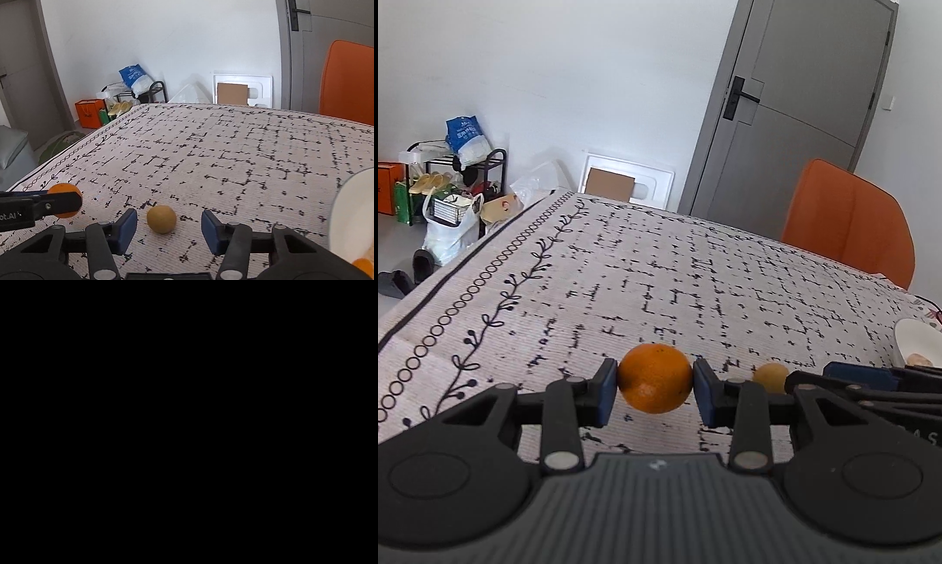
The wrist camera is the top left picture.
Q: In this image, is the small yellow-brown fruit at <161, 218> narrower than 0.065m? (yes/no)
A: yes
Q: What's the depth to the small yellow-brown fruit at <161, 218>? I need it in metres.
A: 0.182m
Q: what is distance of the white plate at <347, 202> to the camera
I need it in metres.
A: 0.133m
